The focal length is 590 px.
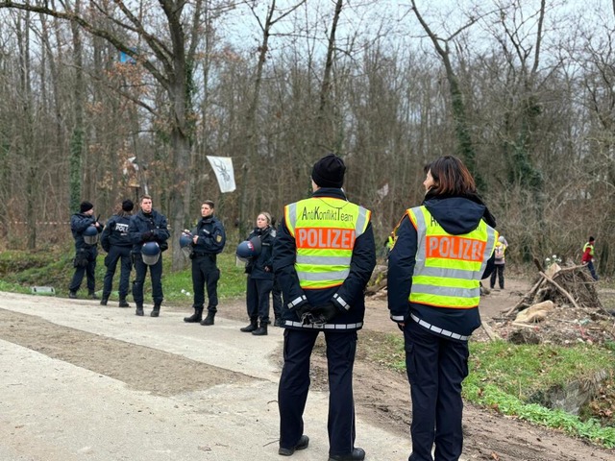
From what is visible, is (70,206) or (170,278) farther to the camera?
(70,206)

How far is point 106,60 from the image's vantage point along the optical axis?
2642 cm

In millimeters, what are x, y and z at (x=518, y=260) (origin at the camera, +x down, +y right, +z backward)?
(1297, 9035, -25141)

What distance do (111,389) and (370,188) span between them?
2908cm

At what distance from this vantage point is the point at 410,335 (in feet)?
12.9

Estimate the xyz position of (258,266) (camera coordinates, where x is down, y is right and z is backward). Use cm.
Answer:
(56, -76, -905)

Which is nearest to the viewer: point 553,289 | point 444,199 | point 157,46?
point 444,199

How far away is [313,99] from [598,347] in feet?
77.6

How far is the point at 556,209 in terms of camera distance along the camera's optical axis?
80.3ft

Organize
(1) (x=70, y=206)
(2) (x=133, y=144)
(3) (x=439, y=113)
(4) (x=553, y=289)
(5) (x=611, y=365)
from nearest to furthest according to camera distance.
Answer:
(5) (x=611, y=365), (4) (x=553, y=289), (1) (x=70, y=206), (2) (x=133, y=144), (3) (x=439, y=113)

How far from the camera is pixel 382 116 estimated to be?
34.5 m

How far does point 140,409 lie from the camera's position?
495 centimetres

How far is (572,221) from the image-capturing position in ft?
78.0

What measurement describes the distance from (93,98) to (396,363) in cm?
2445

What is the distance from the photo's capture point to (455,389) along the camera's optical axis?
3.88 m

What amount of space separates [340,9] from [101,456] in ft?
77.8

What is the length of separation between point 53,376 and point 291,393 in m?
2.95

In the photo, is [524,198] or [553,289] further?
[524,198]

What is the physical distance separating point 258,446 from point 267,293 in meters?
4.79

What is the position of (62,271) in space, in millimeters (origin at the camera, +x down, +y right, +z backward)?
(1471, -8809, -21141)

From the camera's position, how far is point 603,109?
26.7 meters

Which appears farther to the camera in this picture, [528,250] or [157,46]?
[528,250]

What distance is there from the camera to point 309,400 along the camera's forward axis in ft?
18.4
